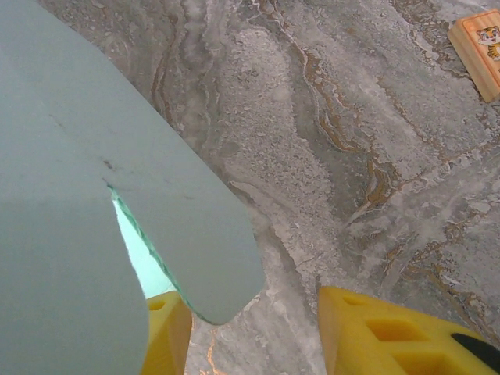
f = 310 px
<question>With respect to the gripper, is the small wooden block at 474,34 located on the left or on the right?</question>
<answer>right</answer>
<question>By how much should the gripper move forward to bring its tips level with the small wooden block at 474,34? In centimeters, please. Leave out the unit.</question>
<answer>15.8</answer>
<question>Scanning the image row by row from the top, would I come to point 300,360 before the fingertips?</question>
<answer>no</answer>
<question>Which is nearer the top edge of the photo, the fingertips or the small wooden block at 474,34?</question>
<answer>the small wooden block at 474,34</answer>
